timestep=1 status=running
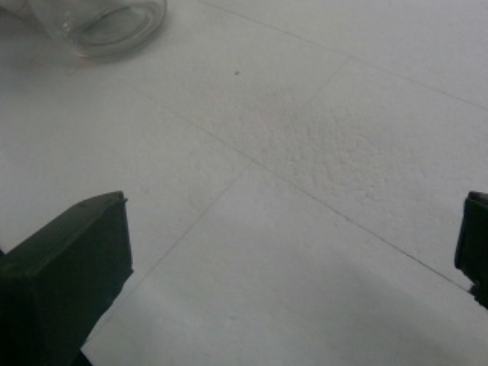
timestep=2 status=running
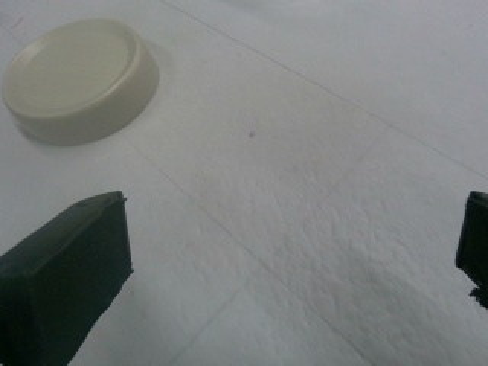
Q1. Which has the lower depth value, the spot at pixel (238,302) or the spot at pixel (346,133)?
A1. spot at pixel (238,302)

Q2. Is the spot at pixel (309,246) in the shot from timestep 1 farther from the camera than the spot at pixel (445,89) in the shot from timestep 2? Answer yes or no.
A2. no

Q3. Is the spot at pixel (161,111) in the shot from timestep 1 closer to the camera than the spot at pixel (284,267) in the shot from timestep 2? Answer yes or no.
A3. no

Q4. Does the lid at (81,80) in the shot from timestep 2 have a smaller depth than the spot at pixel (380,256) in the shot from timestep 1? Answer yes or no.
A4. no

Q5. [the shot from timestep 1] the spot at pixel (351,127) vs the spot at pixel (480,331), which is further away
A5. spot at pixel (351,127)

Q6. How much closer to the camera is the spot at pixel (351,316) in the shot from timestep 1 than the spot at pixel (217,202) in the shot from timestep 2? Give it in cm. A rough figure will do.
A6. 3

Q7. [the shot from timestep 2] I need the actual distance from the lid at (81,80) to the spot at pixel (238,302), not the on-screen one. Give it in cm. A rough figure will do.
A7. 14

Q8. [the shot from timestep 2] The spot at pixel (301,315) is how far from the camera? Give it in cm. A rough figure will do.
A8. 13

